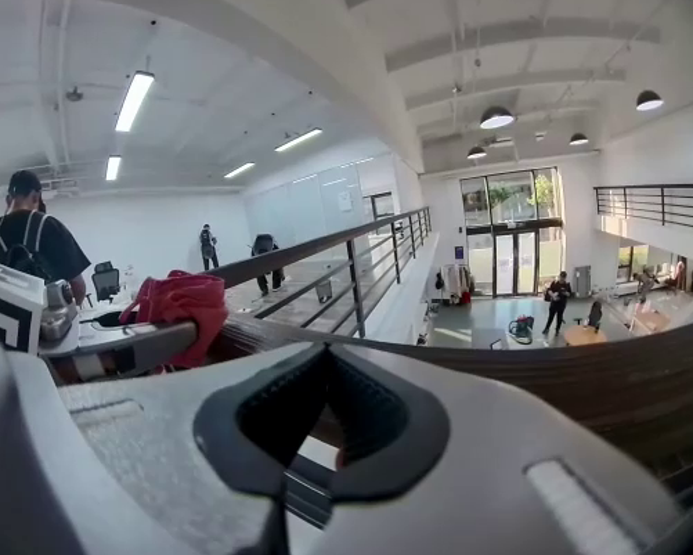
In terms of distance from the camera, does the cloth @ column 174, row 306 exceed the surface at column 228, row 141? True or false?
false
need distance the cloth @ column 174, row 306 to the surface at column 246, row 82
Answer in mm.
About 4081 mm apart.
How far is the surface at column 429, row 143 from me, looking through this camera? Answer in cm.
The surface at column 429, row 143 sits about 572.7 cm away.
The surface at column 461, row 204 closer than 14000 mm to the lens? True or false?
true
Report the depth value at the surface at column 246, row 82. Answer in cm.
It's roughly 226.1 cm from the lens.
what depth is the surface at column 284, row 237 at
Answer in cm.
Estimated at 565.7 cm.
